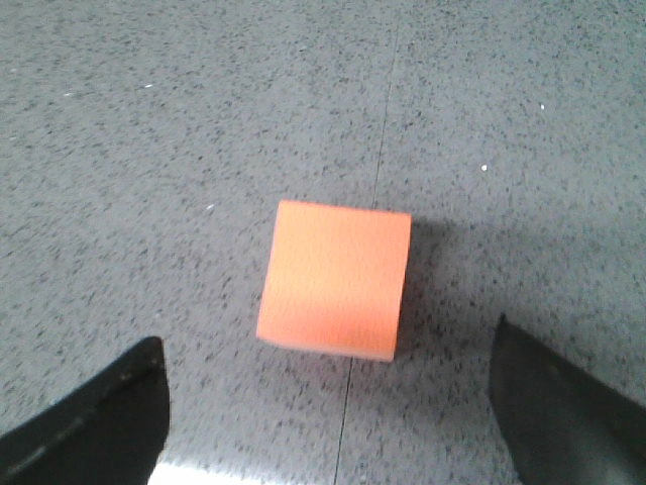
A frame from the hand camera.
Is pixel (111, 44) located more distant from the camera compared to pixel (568, 446)? True or false? true
Pick the nearer of pixel (336, 369) and pixel (499, 93). pixel (336, 369)
Please estimate how far pixel (111, 44) lies from pixel (205, 428). (in inches) Roughly is fine. 10
i need the depth for pixel (205, 428)
(in inches) Roughly is fine. 10
Please tell me the depth of pixel (73, 367) as seen from the camera. (in inches) Roughly is fine. 11
How far away does pixel (235, 421) sit from the point where this was shot in inches? Roughly is fine. 10
